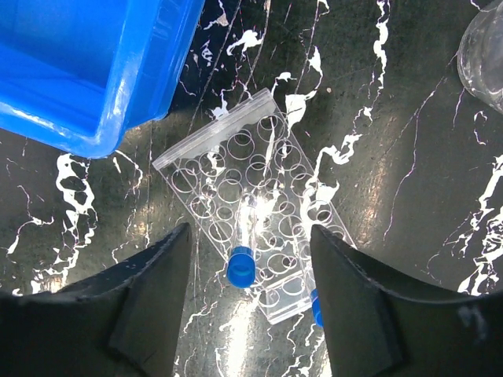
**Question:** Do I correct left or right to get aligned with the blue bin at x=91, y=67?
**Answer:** Left

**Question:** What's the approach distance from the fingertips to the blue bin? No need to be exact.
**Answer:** 9 centimetres

